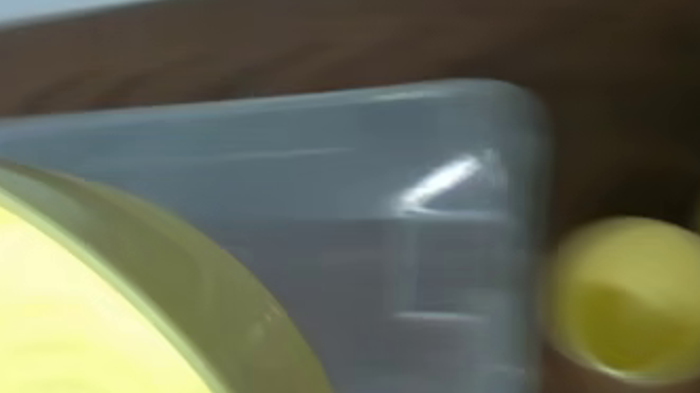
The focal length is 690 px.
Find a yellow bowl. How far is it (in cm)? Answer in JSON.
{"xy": [639, 284], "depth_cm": 34.3}
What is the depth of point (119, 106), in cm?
57.4
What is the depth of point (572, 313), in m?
0.34
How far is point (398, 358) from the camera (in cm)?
43.3
